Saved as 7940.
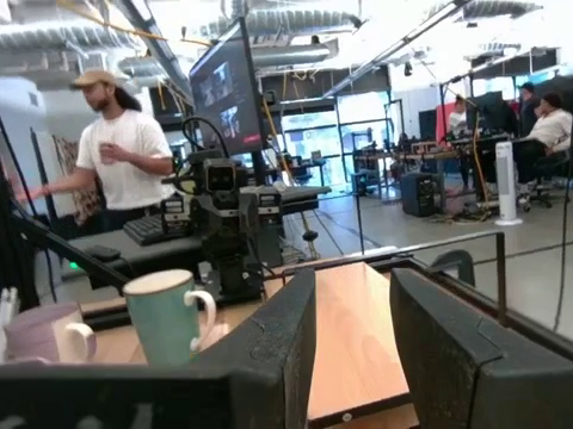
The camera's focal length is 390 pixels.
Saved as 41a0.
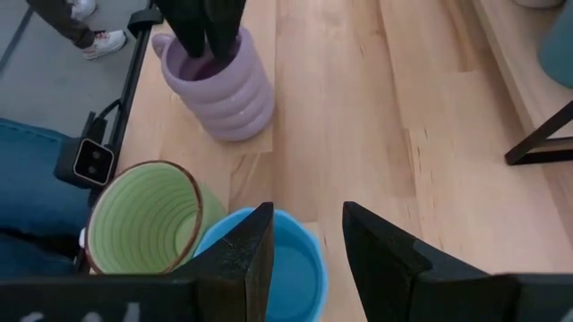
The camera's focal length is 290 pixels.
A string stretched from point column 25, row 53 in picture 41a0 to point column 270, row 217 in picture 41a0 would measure 8.5 feet.
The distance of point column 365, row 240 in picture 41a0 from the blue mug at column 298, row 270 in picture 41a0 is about 0.6 feet.
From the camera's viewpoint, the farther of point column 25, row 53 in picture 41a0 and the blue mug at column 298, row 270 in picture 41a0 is point column 25, row 53 in picture 41a0.
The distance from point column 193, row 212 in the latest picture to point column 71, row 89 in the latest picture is 6.1 feet.
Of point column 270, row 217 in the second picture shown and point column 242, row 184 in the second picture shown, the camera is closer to point column 270, row 217 in the second picture shown.
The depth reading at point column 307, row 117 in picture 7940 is 17.5 feet.
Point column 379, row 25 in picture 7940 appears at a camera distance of 16.4 feet.
